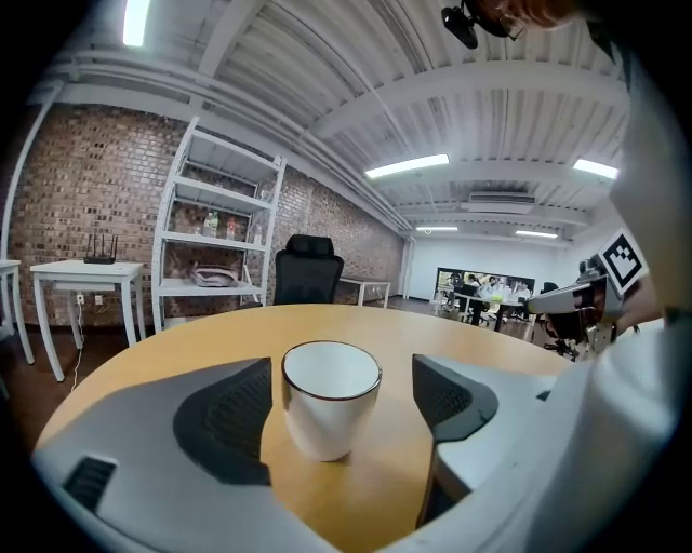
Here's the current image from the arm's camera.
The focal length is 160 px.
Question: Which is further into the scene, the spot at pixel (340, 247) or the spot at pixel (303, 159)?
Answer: the spot at pixel (340, 247)

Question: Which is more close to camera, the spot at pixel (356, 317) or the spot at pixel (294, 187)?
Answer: the spot at pixel (356, 317)

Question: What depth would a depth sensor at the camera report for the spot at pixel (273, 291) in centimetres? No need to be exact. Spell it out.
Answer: two hundred twenty centimetres

